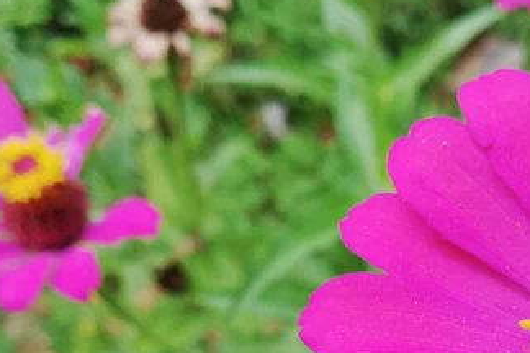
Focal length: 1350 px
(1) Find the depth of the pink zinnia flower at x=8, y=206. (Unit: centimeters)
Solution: I'd say 26.6 cm.
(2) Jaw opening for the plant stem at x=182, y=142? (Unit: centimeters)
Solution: Maybe 0.4 cm.
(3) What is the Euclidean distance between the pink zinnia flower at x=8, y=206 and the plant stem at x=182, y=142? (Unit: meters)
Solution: I get 0.060 m.
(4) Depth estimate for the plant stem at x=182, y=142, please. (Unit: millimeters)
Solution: Maybe 315 mm.
